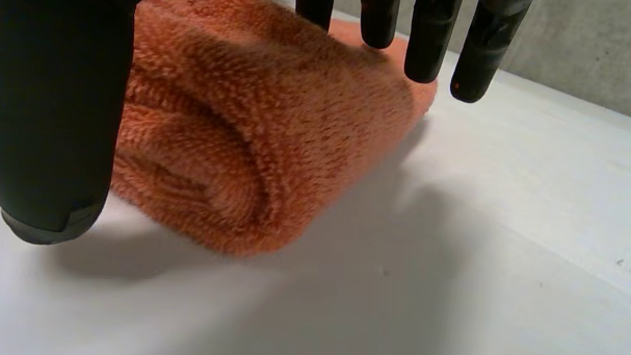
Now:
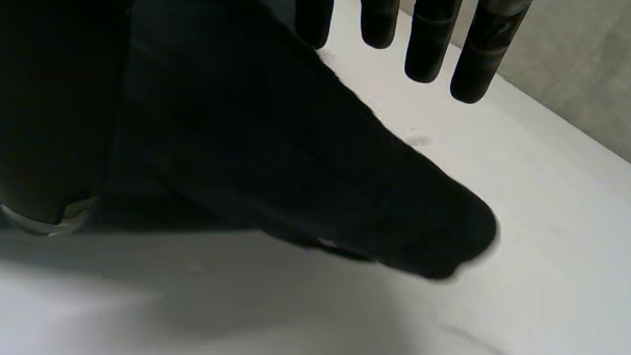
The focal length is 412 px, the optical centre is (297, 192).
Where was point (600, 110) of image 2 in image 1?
[559, 64]
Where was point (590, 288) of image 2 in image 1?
out of view
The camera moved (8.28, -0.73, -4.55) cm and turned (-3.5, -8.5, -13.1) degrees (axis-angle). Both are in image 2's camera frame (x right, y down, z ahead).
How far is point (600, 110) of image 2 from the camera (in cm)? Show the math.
In image 1: (559, 64)
Lens distortion: small
With the camera's turn undone = (559, 64) rotated by (3.5, 8.5, 13.1) degrees = (690, 98)
Parallax in x = 690 - 600 = 90 px
Pixels from centre = 690 - 297 = 393 px
Depth = (focal length * move right - pixels from centre * move ahead) / parallax = (412 * 8.28 - 393 * (-4.55)) / 90 = (3411.36 - (-1788.15)) / 90 = 5199.51 / 90 = 57.8 cm
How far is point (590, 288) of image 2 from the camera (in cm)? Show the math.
In image 1: out of view, so can't triangulate
Depth ~ 26.5 cm
